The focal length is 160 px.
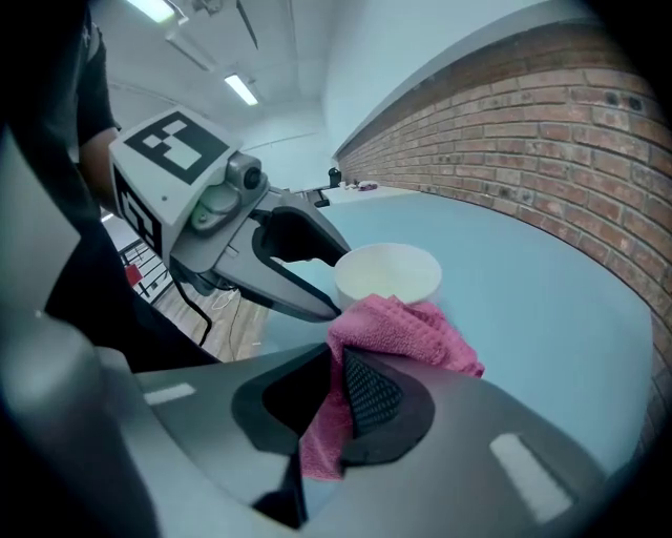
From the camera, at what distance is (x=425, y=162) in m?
0.803

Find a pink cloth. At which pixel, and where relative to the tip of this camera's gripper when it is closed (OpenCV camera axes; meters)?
(405, 332), offset (0.047, -0.014, -0.020)

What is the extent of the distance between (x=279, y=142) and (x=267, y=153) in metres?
0.436

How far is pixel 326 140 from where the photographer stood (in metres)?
3.443

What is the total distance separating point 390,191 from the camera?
108.2 cm

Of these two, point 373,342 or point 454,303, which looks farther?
point 454,303

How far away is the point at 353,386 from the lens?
0.288ft

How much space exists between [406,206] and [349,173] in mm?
2642

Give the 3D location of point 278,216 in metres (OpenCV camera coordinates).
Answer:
(-0.053, -0.044, 0.133)

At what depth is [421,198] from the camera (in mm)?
775

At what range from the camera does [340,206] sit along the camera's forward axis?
836mm

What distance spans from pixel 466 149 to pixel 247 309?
2.115m

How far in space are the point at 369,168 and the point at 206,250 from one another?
2130mm

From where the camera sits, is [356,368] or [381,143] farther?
[381,143]

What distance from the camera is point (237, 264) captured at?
0.300 feet

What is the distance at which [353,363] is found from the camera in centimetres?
9.0

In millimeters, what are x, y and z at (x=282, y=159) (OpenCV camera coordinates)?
(-1423, -2757, 3524)

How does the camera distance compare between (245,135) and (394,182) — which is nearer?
(394,182)
